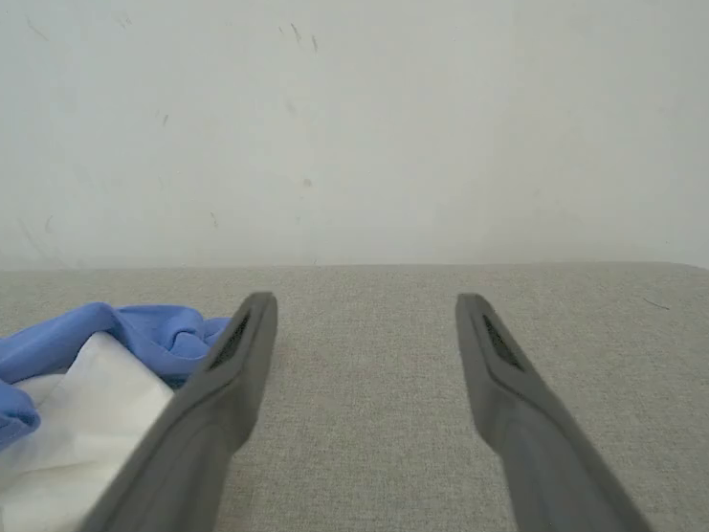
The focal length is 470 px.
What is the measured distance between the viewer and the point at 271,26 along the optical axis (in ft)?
1.565

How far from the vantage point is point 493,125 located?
51.5 cm

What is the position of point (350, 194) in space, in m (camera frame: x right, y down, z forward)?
(-0.006, -0.087, 0.574)

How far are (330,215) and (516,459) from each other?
531 millimetres

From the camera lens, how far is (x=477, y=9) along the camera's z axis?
453mm

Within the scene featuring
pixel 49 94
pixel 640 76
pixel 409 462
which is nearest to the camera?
pixel 409 462

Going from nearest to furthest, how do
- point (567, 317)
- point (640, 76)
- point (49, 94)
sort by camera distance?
point (567, 317) < point (640, 76) < point (49, 94)

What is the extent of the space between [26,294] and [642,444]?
52.6cm

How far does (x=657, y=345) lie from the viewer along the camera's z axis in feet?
1.145

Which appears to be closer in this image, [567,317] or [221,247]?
[567,317]

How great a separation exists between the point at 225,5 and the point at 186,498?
51.1 cm

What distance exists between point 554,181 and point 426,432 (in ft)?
1.251

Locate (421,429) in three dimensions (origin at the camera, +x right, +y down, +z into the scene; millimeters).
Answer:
(40, 98, 286)

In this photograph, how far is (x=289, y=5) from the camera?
1.524ft

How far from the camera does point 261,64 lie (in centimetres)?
49.9

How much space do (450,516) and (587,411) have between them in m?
0.117

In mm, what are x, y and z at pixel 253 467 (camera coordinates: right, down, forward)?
(-57, 112, 267)

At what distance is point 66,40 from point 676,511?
660 millimetres

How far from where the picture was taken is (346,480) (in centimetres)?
25.9

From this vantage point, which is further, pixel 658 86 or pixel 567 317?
pixel 658 86

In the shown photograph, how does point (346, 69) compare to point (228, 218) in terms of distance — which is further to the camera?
point (228, 218)

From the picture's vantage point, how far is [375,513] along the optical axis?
24.3 cm

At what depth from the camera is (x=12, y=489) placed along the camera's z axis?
0.223 meters
